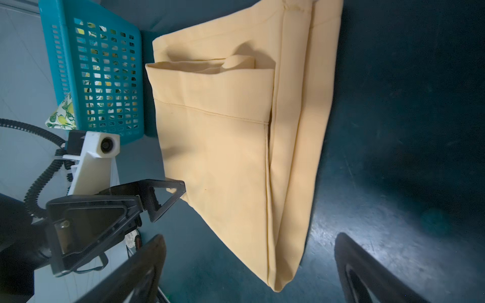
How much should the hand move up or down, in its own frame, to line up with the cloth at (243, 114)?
up by 1.8 inches
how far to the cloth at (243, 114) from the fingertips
3.7 inches
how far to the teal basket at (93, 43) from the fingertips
13.3 inches
